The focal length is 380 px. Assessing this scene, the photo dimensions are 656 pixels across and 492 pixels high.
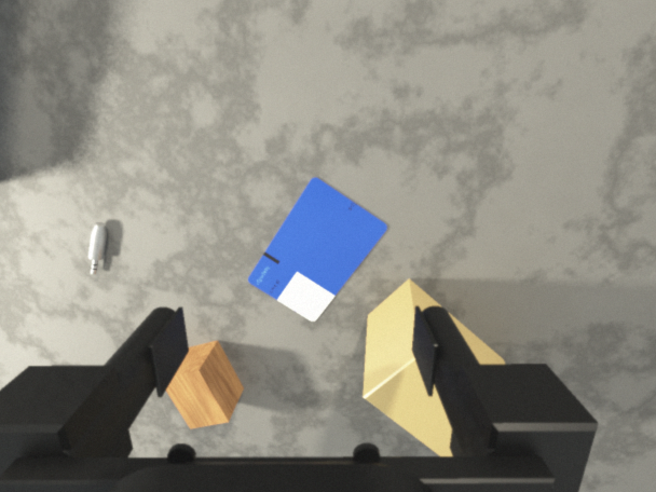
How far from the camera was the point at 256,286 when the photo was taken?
25.7cm

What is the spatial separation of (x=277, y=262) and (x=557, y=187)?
167mm

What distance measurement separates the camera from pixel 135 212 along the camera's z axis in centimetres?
24.8

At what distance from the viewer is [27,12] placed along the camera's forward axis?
0.21 m

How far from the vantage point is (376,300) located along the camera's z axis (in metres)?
0.25

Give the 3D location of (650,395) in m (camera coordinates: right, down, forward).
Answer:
(0.212, 0.098, 0.251)

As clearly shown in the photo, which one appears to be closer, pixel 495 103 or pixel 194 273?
pixel 495 103

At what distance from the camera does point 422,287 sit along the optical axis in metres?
0.24

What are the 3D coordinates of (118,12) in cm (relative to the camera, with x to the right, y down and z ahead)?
(-11.1, -12.3, 20.3)

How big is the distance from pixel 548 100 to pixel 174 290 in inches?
9.98

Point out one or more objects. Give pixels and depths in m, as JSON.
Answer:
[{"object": "card", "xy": [316, 249], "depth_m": 0.241}, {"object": "block", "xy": [205, 386], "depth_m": 0.255}, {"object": "plug", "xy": [97, 245], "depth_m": 0.252}]

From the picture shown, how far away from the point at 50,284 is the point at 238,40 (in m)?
0.22

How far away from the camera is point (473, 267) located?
0.23 m

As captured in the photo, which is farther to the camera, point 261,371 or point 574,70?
point 261,371

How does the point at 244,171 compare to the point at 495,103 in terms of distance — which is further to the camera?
the point at 244,171

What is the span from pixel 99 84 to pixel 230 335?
177 millimetres

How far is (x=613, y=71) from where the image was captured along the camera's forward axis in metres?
0.19

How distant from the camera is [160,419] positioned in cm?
32.0
